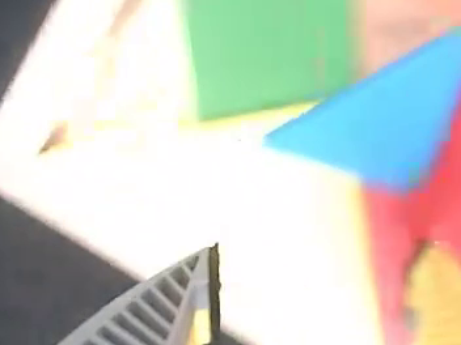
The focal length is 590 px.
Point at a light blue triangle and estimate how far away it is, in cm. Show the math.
Pixel: (393, 111)
Edges: (371, 75), (428, 173)
Span in pixels = √((428 - 371)² + (173 - 75)²) = 113 px
Physical span ≈ 2.5 cm
Depth = focal length · physical span / span in pixels = 590 · 2.5 / 113 = 13.1 cm
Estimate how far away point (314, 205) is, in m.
0.133
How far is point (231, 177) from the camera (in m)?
0.133
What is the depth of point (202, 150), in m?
0.131
